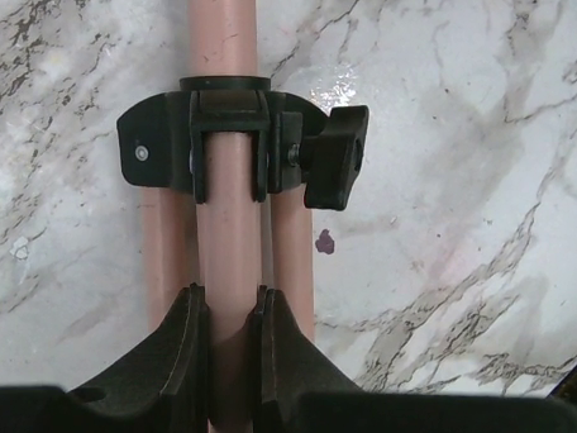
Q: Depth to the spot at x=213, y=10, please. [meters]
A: 0.124
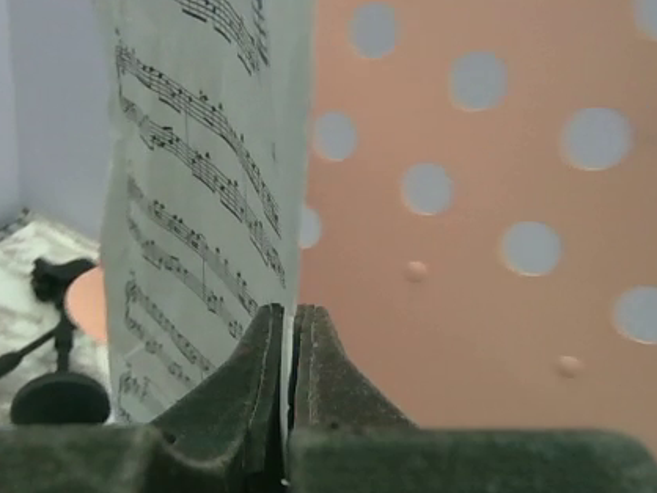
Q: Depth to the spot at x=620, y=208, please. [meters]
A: 0.195
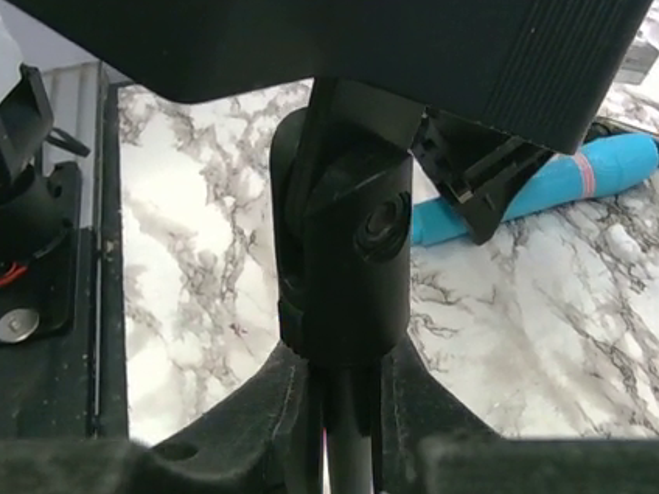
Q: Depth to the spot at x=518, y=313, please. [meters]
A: 0.408
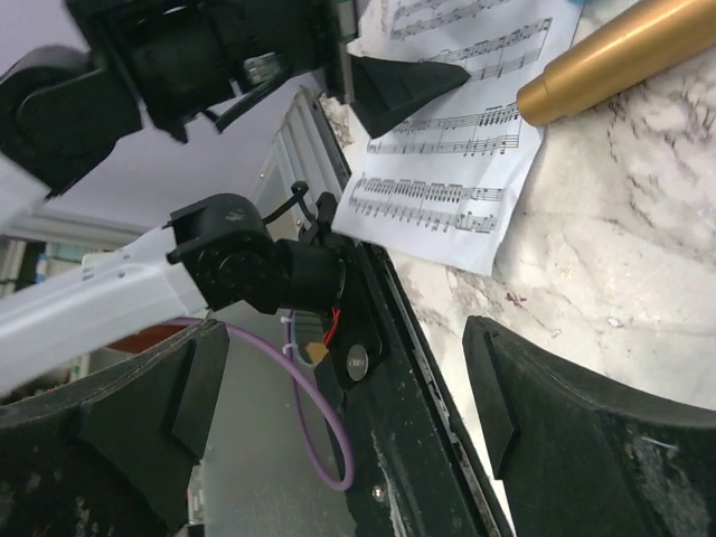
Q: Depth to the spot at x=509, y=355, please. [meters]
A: 0.106
